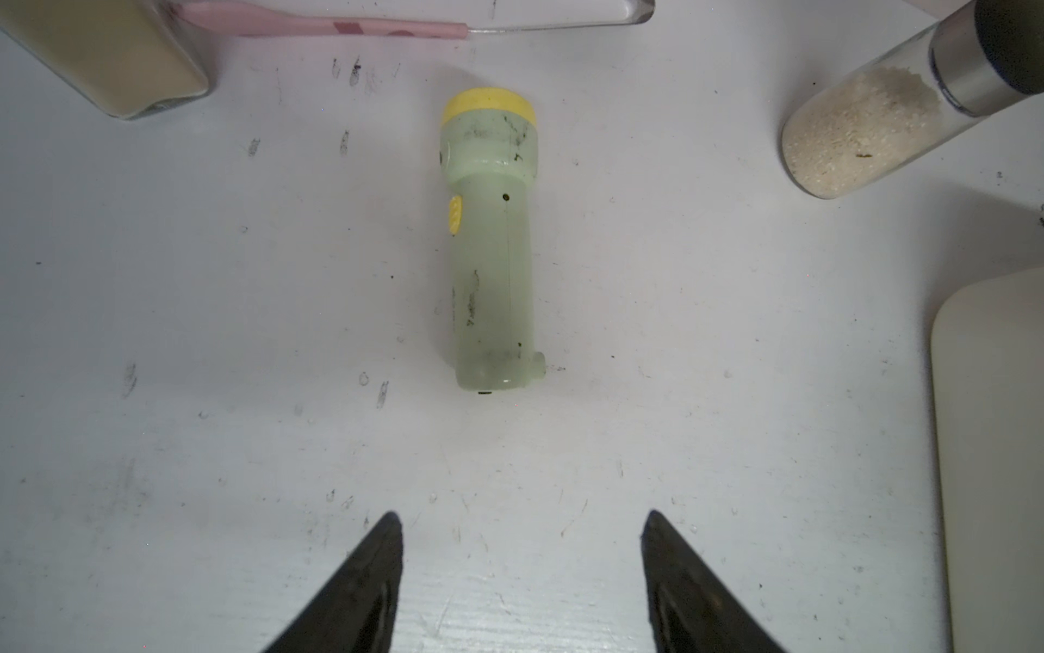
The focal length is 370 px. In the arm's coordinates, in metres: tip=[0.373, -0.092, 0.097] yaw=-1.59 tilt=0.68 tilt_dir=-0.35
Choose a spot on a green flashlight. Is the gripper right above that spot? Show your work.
Green flashlight: at (487, 151)
Where the gripper would land: (475, 463)
Offset right in the picture ≈ -0.004 m
Offset up in the picture ≈ 0.123 m
Picture right, in the arm's axes = (cos(yaw), sin(yaw)) = (cos(-1.59), sin(-1.59)) = (-0.019, -1.000)
Picture up, in the arm's axes = (-sin(yaw), cos(yaw)) = (1.000, -0.019)
Move = offset right × picture right + offset up × picture up = -0.004 × (-0.019, -1.000) + 0.123 × (1.000, -0.019) = (0.123, 0.002) m
Target = tip + move = (0.373, -0.092) + (0.123, 0.002) = (0.496, -0.090) m
Length of the move = √(0.123² + 0.002²) = 0.123 m
Lined up (within 0.02 m)? 0.123 ≥ 0.02, so no
